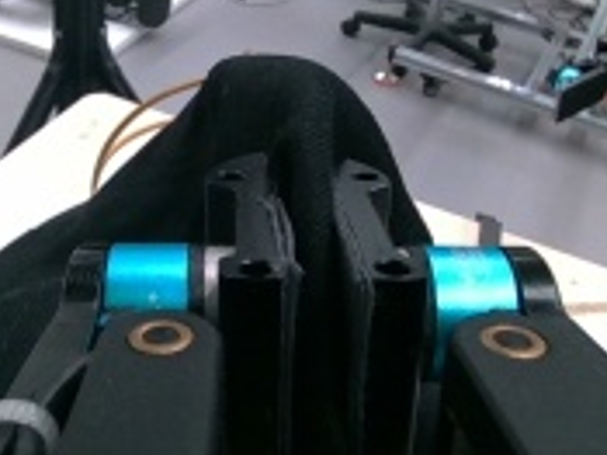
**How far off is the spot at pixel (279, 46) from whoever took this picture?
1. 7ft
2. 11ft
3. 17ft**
1.

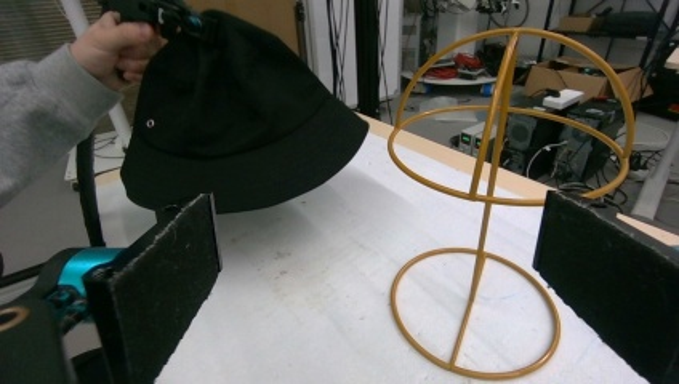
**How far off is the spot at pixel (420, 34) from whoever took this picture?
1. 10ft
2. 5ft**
1.

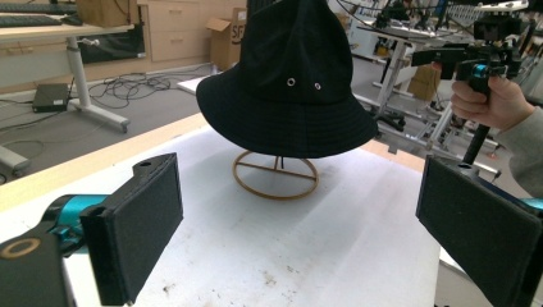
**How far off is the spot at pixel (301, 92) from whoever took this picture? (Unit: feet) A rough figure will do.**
1ft

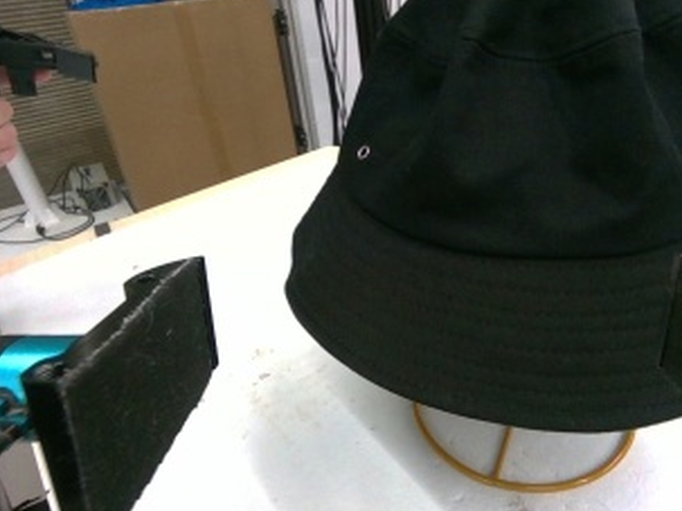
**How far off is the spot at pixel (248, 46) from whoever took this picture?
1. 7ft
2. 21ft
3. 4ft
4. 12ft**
1.

